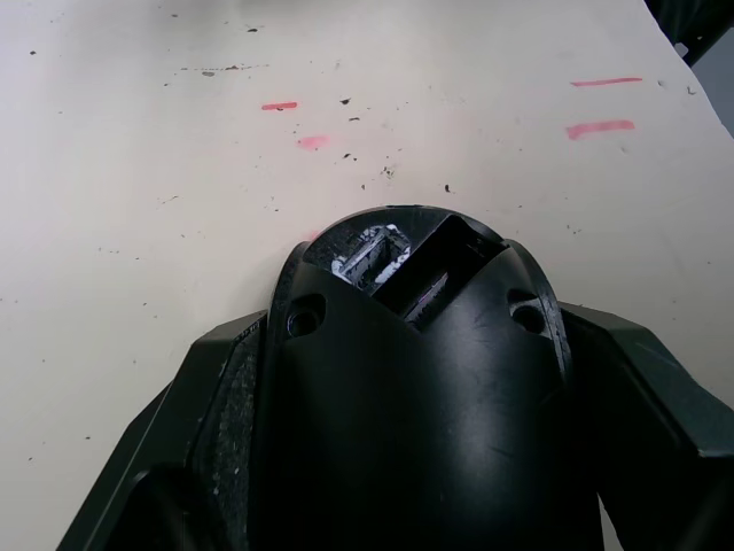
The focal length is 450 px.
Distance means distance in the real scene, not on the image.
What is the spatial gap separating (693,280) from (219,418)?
107 mm

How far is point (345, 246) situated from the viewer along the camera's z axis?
95mm

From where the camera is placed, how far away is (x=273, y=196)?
0.394 feet

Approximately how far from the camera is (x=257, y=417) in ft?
0.257

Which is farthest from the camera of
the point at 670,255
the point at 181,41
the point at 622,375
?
the point at 181,41

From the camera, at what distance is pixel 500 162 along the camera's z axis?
123 mm

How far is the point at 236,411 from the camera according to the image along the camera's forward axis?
70 millimetres

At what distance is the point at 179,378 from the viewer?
66mm

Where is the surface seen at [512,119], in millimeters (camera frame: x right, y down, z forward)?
(41, -45, 130)

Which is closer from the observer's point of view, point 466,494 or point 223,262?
point 466,494

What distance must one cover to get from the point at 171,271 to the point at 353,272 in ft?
0.160

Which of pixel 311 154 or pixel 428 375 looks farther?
pixel 311 154

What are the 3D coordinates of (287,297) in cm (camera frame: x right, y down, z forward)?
(-1.6, 0.4, 8.9)

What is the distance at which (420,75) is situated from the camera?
139 millimetres

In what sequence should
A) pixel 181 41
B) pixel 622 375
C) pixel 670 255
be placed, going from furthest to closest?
pixel 181 41 > pixel 670 255 > pixel 622 375

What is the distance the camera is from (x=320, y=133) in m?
0.130

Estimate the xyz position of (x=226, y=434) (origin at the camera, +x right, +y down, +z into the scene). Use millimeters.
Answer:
(-21, 23, 65)

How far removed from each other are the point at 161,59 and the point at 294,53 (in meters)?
0.044

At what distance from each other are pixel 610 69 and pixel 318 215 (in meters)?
0.103

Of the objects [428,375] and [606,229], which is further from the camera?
[606,229]

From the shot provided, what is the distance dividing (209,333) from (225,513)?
0.029 m

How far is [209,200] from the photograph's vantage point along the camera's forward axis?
4.70 inches

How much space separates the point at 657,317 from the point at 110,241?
0.132 m
